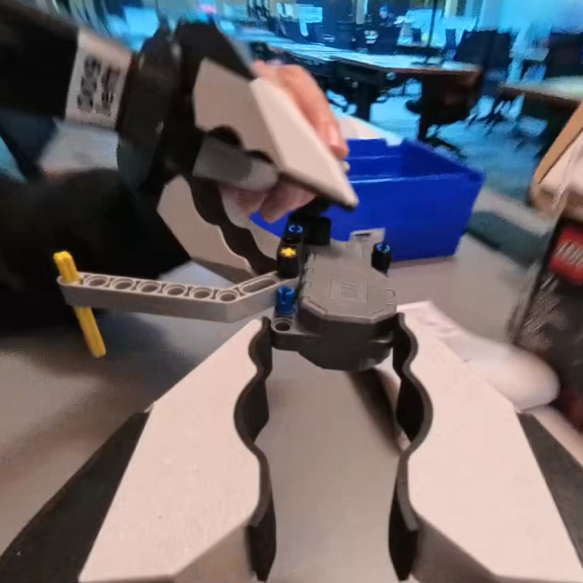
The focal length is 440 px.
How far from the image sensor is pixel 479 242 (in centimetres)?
63.7

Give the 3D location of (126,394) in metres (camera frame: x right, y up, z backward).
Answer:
(-0.124, -0.082, -0.342)

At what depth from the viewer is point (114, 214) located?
1.149 ft

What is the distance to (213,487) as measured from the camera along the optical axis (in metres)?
0.07

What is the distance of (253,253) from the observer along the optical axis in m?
0.19

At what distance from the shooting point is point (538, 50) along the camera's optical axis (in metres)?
4.70

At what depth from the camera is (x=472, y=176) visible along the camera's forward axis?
0.55m

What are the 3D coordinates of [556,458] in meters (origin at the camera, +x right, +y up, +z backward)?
(0.049, -0.031, -0.073)

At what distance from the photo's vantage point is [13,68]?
214 mm

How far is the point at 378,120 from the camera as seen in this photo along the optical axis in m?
4.45

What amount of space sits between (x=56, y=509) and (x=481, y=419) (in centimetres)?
7.9

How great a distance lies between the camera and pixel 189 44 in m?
0.22

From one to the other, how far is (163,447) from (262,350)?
42 millimetres

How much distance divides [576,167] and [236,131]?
1.331ft

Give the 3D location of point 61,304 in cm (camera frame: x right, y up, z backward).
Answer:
(-19.1, -1.5, -39.5)

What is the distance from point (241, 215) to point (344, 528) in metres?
0.18
